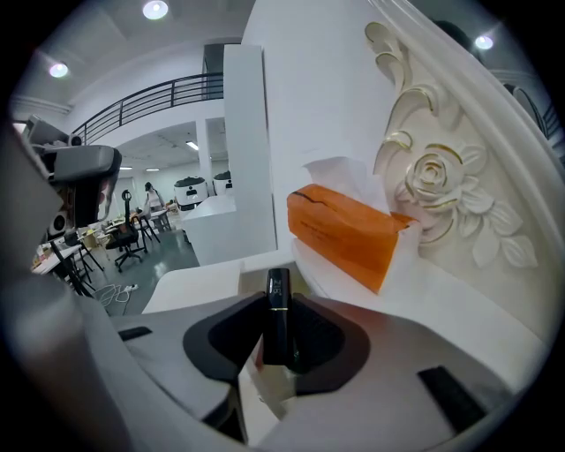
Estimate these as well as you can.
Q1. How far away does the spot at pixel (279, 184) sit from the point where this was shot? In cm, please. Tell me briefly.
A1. The estimated depth of the spot at pixel (279, 184) from the camera is 67.6 cm.

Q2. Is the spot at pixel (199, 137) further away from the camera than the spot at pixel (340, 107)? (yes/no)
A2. yes

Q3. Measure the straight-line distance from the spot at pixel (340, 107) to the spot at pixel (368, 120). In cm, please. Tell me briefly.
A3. Straight-line distance, the spot at pixel (340, 107) to the spot at pixel (368, 120): 8.1 cm.

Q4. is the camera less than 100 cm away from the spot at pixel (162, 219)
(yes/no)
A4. no

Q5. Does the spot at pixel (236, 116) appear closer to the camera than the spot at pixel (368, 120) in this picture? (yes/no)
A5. no

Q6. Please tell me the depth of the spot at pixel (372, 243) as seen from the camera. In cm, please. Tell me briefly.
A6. The z-distance from the camera to the spot at pixel (372, 243) is 8.6 cm.

